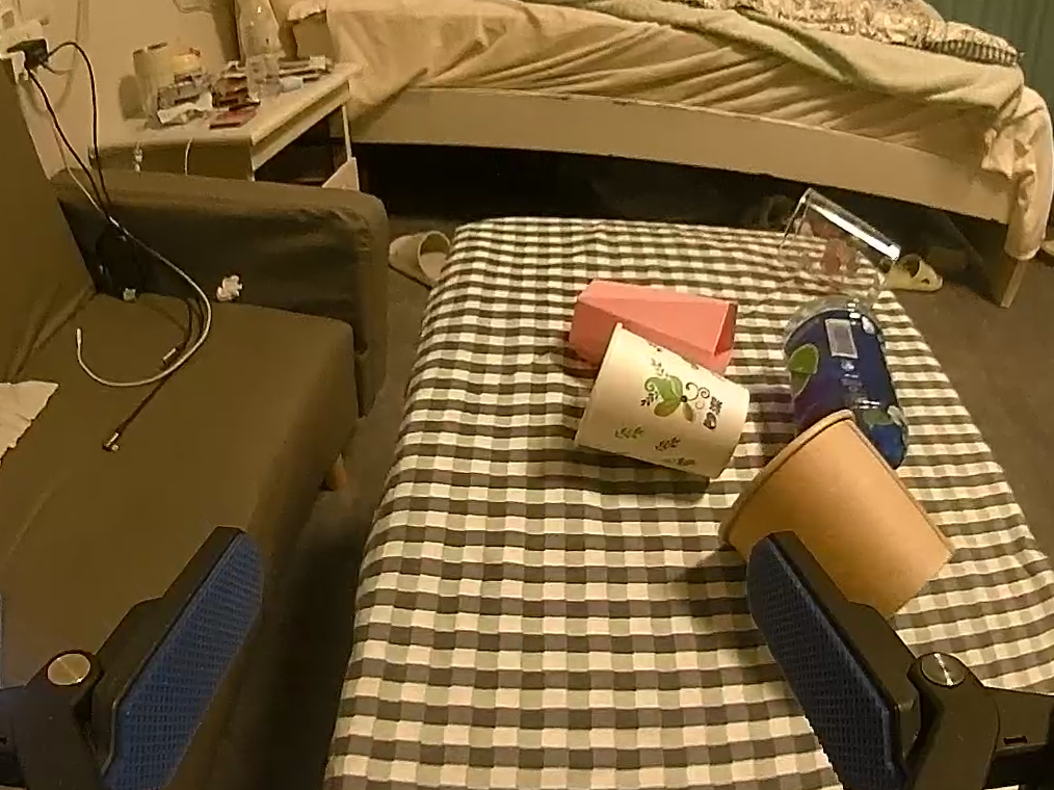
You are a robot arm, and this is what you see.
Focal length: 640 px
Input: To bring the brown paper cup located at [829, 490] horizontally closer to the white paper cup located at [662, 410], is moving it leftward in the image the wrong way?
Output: no
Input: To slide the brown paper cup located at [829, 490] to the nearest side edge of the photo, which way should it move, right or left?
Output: right
